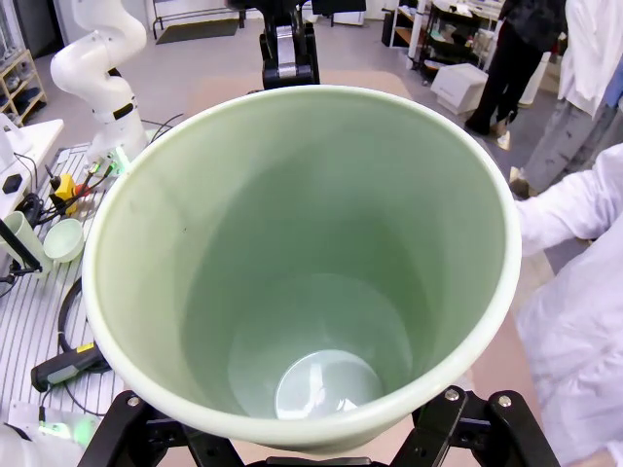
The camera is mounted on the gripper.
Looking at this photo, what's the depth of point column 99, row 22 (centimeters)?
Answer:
Estimated at 55.7 cm.
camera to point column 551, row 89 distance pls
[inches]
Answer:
Close to 119.4 in.
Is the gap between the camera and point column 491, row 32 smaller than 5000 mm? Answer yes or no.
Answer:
Yes
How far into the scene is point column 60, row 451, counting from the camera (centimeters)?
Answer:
Depth: 39.6 cm.
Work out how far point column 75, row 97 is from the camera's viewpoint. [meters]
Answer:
That's 2.504 m.
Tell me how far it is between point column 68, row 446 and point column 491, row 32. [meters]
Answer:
My estimate is 3.550 m.
